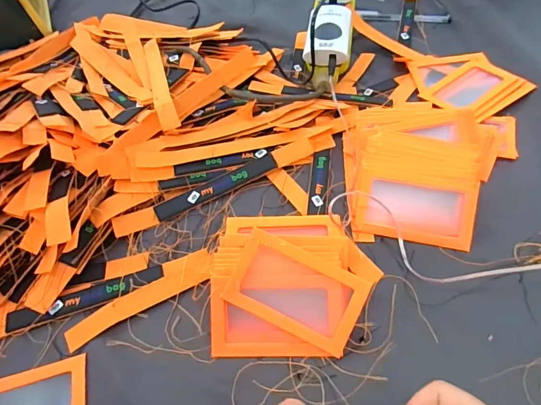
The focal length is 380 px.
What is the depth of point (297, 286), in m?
0.302
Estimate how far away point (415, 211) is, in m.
0.356
